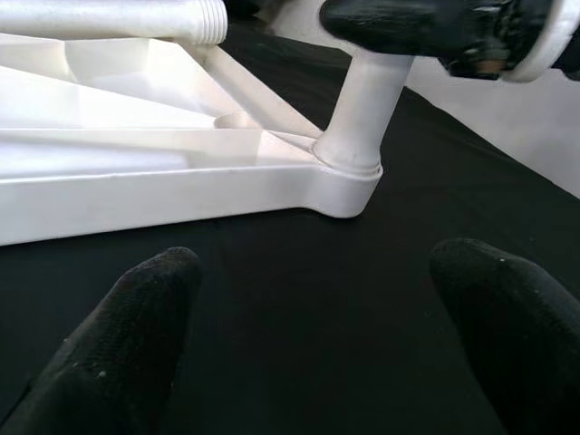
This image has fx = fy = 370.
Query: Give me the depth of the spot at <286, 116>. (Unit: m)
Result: 0.347 m
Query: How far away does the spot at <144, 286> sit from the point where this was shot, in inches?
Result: 2.9 in
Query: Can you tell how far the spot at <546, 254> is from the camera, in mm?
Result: 356 mm
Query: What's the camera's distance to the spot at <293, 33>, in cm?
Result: 90.7 cm
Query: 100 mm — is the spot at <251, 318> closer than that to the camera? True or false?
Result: false
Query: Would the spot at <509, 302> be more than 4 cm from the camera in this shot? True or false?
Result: true
